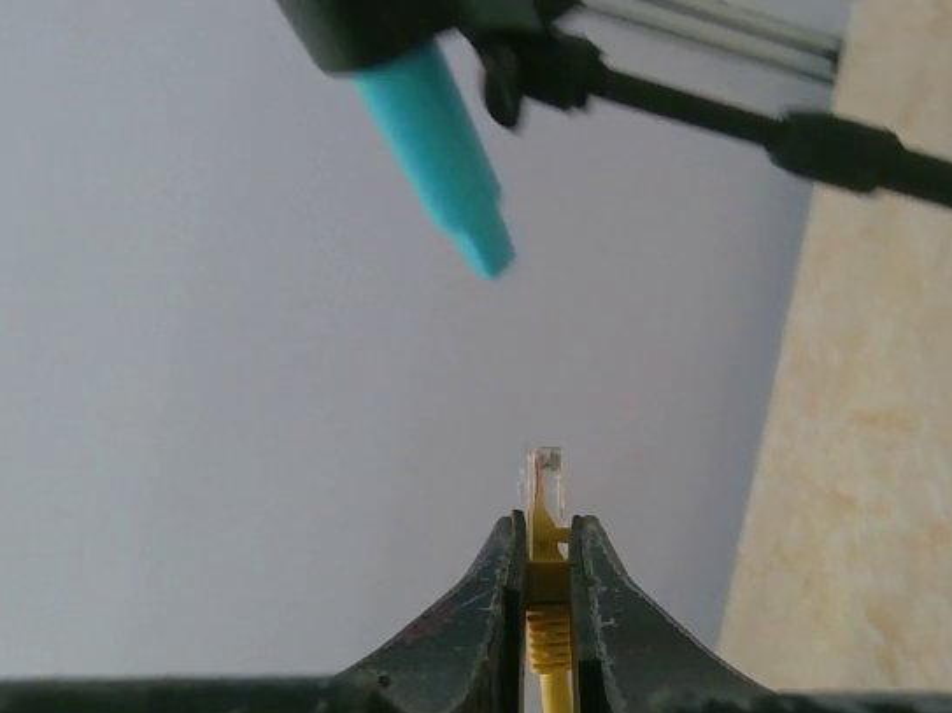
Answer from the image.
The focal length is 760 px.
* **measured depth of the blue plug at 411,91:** 25.4 cm
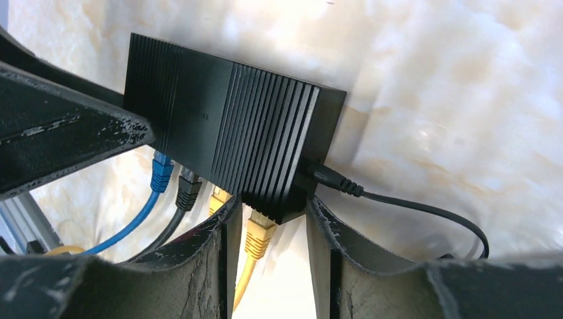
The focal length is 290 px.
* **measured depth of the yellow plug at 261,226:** 15.3 cm
